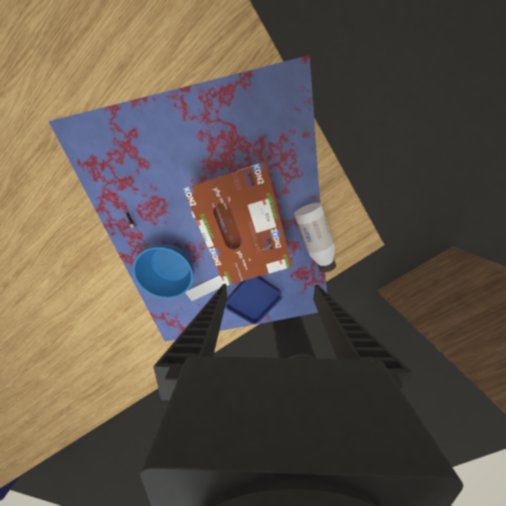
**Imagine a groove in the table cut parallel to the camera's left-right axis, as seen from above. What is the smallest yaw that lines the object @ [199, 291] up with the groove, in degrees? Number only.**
27

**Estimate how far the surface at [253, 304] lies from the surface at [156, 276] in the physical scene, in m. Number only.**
0.192

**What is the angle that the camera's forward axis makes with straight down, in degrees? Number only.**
24

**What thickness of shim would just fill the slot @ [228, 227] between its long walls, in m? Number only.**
0.024

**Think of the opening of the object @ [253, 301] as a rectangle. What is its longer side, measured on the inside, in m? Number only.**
0.084

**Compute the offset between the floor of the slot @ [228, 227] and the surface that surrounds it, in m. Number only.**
0.015

